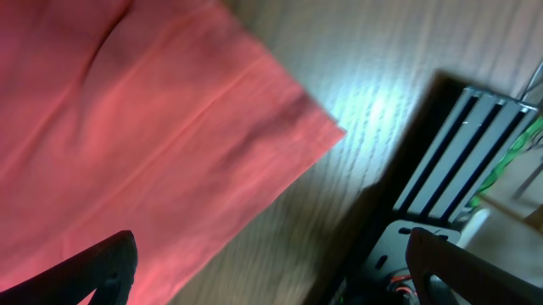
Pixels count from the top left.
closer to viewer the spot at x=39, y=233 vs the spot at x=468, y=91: The spot at x=468, y=91.
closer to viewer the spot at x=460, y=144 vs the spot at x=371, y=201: The spot at x=460, y=144.
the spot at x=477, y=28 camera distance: 17.3 cm.
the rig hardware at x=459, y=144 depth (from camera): 18.8 cm.
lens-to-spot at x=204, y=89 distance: 17.5 cm.
